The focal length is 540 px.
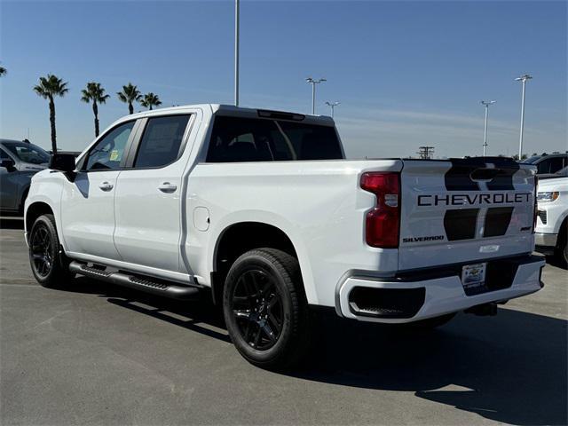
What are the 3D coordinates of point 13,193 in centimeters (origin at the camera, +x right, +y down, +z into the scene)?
(-563, -40, 1125)

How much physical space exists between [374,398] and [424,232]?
1.12 meters

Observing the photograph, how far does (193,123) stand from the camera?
4.62 metres

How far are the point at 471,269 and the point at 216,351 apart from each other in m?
2.05

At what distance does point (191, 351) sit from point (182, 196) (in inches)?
48.8

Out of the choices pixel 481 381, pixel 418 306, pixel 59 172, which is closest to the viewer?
pixel 418 306

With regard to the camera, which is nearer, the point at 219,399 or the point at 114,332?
the point at 219,399

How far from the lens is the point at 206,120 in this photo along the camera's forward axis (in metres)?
4.55

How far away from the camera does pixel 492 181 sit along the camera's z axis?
377 centimetres

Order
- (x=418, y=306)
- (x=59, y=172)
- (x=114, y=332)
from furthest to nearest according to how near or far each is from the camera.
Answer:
(x=59, y=172), (x=114, y=332), (x=418, y=306)

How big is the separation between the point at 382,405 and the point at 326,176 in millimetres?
1473

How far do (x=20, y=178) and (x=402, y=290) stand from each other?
33.9 feet

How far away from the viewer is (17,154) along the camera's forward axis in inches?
452

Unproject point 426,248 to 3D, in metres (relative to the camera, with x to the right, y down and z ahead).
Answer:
(0.88, 0.22, 3.33)

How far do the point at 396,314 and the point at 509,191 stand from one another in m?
1.45

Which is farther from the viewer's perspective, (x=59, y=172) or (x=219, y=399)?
(x=59, y=172)

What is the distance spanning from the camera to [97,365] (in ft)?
12.9

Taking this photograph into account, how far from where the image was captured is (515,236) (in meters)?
4.00

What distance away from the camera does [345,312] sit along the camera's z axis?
326 cm

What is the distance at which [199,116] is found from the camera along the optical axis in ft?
15.1

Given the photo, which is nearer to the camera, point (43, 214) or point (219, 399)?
point (219, 399)

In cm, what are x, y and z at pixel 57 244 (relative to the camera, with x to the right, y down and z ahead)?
(-252, 35, 600)

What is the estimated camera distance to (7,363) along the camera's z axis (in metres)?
3.95
